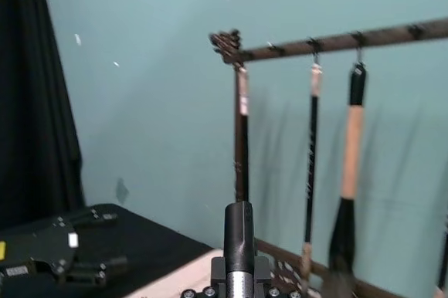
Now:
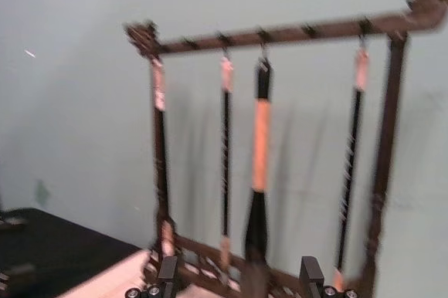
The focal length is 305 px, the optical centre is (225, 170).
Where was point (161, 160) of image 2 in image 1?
[240, 163]
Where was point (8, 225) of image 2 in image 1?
[103, 220]
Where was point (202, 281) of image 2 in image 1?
[279, 286]
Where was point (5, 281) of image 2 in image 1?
[104, 270]
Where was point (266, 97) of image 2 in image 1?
[360, 101]
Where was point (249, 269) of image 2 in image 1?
[335, 277]
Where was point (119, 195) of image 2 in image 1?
[193, 196]
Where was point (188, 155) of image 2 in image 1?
[263, 159]
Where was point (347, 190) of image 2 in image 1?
out of view
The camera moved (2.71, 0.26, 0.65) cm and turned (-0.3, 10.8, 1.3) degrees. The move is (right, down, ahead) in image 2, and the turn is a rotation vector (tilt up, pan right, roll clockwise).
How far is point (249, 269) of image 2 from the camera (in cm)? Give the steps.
Same point in image 1: (335, 277)
Lens distortion: small
Corrected for the turn = (335, 277) rotated by (0.3, -10.8, -1.3) degrees = (276, 268)
Parallax in x = 276 − 249 = 27 px
Pixels from centre = 276 − 225 = 51 px
Depth = (focal length × move right − pixels from centre × move ahead) ÷ parallax = (305 × 2.71 − 51 × 0.65) ÷ 27 = (826.55 − 33.15) ÷ 27 = 793.4 ÷ 27 = 29.4 cm
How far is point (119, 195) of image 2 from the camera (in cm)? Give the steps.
Same point in image 1: (193, 196)
Lens distortion: small
Corrected for the turn = (193, 196) rotated by (0.3, -10.8, -1.3) degrees = (134, 197)
Parallax in x = 134 − 119 = 15 px
Pixels from centre = 134 − 225 = -91 px
Depth = (focal length × move right − pixels from centre × move ahead) ÷ parallax = (305 × 2.71 − (-91) × 0.65) ÷ 15 = (826.55 − (-59.15)) ÷ 15 = 885.7 ÷ 15 = 59.0 cm
